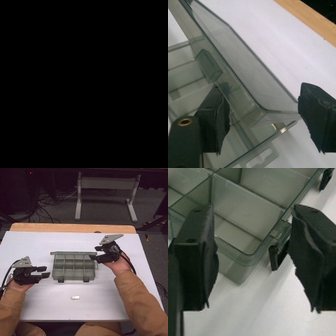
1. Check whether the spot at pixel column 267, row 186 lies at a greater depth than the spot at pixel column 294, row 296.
Yes.
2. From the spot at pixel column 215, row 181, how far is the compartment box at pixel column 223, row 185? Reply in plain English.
Straight line: 0.8 cm.
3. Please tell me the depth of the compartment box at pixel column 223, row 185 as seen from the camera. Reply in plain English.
18.2 cm from the camera.
